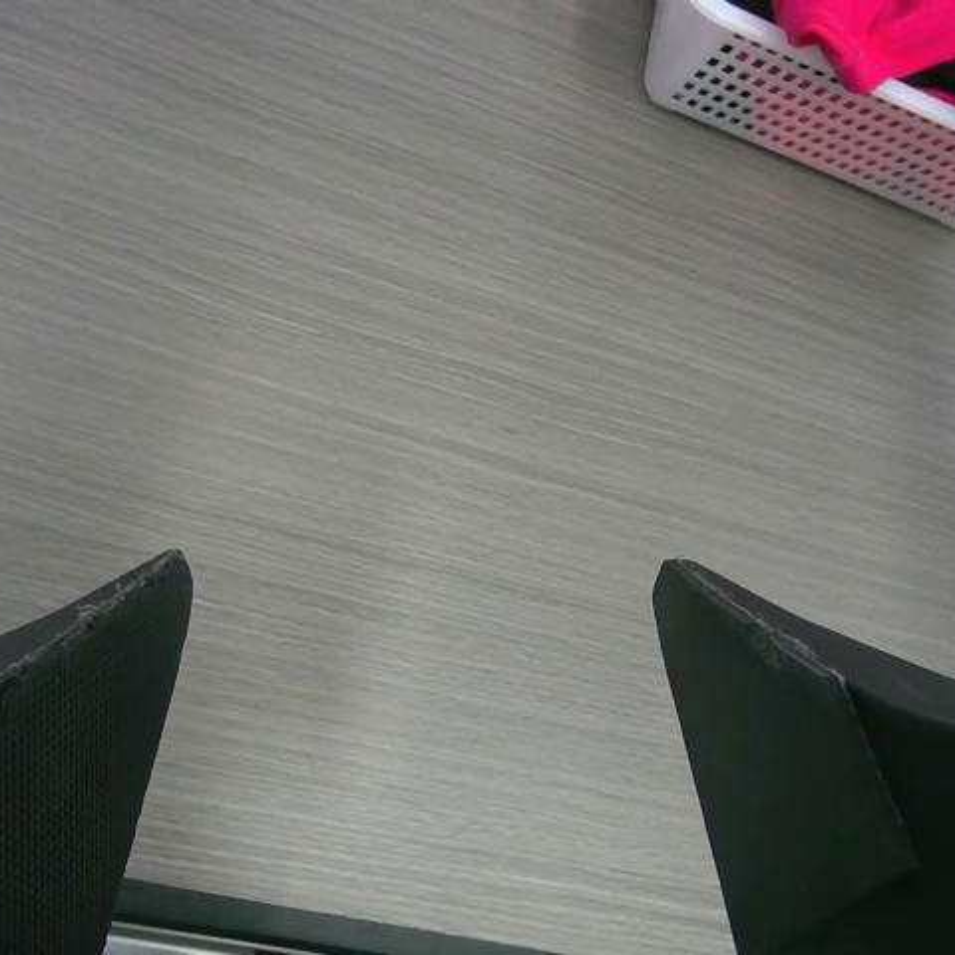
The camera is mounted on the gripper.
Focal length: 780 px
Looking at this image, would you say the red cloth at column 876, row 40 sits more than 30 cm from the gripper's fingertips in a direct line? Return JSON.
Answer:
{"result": true}
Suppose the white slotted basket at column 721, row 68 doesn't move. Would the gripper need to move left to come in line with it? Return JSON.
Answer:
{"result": false}
